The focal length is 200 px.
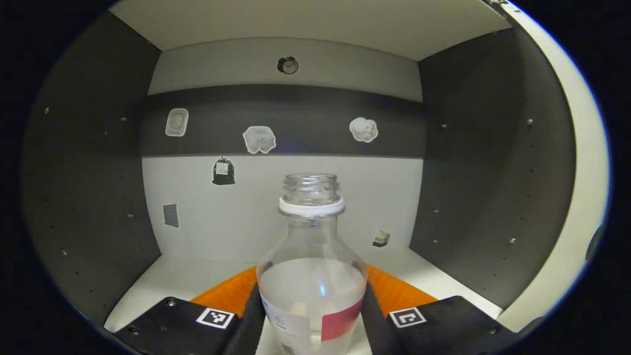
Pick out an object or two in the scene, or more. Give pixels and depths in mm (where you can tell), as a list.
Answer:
- white cabinet floor (175, 275): 228 mm
- clear bottle (313, 263)

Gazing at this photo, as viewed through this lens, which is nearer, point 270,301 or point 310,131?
point 270,301

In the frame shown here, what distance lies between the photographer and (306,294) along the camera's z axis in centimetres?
8.2

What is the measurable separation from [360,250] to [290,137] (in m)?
0.249

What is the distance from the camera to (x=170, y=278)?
0.714 feet

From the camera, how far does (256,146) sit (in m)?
0.268

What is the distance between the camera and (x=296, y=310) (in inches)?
3.15

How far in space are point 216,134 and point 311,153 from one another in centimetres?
14.1

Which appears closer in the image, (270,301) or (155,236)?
(270,301)

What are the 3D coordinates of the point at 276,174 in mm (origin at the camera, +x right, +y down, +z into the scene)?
(-55, -6, 279)

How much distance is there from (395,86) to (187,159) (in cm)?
35.7

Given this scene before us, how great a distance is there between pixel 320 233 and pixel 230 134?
22.5cm

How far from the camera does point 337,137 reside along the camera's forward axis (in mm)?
283

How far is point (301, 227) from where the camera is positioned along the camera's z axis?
98 mm

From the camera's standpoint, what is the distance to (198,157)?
255 mm

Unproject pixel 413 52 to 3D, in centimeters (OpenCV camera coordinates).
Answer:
(17.9, -25.8, 26.2)

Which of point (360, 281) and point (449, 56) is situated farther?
point (449, 56)

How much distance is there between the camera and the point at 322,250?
0.317 ft
